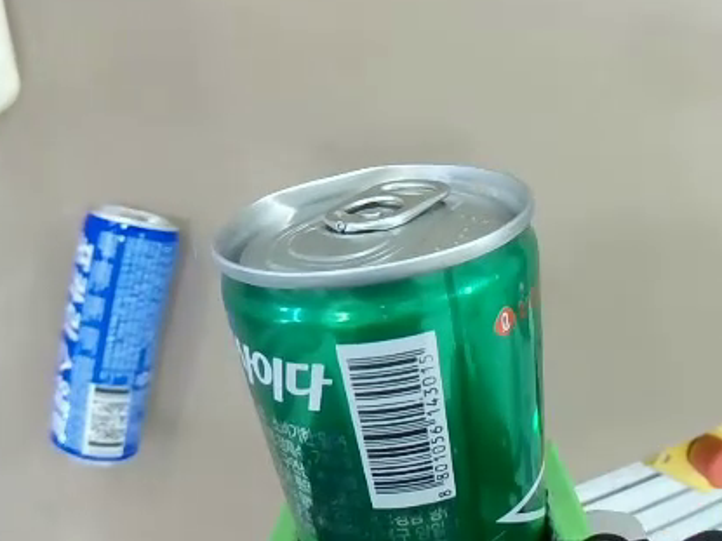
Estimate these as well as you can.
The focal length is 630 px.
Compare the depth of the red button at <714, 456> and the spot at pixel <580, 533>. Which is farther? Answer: The red button at <714, 456>.
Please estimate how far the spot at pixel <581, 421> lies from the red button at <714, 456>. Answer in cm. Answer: Approximately 15.7 centimeters.
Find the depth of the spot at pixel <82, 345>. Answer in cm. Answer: Depth: 30.6 centimeters.
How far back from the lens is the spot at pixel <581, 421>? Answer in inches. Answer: I'd say 14.6 inches.
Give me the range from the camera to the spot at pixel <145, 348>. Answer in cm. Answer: The spot at pixel <145, 348> sits about 32.0 centimeters away.
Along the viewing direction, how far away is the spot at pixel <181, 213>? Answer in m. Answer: 0.350 meters or so.
